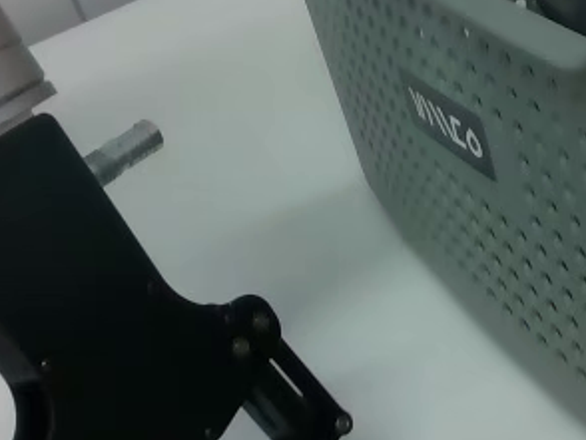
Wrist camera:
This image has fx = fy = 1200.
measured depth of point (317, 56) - 64.8cm
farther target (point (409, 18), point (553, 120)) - point (409, 18)
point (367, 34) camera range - 39.6cm
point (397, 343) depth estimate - 44.5cm
